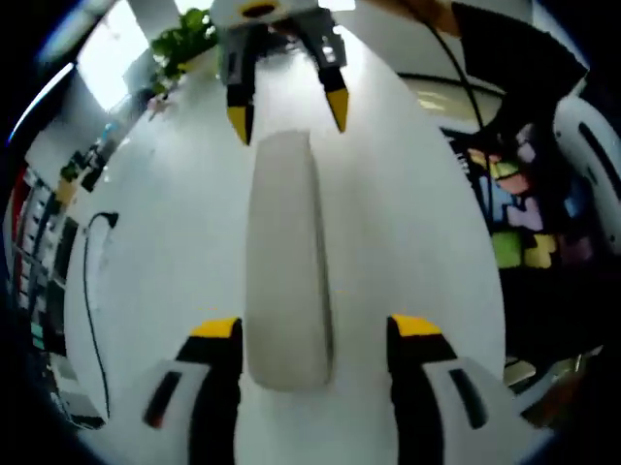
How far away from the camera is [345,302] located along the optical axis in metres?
0.14

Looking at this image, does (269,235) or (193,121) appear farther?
(193,121)

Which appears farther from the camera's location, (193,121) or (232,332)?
(193,121)

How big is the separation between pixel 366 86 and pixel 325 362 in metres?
0.38

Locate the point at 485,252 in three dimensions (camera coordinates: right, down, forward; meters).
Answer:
(0.152, 0.020, 0.133)

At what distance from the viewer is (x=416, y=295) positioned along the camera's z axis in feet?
0.44

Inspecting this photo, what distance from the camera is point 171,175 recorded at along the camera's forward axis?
0.27 m

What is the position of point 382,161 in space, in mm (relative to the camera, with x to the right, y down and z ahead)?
(70, -72, 194)

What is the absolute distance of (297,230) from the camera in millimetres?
148

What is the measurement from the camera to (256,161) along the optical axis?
19.1 centimetres

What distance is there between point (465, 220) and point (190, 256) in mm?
278

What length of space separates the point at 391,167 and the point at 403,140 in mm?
49

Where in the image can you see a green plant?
[184,39]

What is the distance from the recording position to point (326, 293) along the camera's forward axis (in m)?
0.15

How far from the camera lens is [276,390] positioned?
12.0cm

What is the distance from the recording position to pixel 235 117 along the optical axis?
15.9 centimetres

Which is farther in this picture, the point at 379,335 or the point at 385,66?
the point at 385,66

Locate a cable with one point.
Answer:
(86,281)

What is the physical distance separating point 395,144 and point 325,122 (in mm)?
97
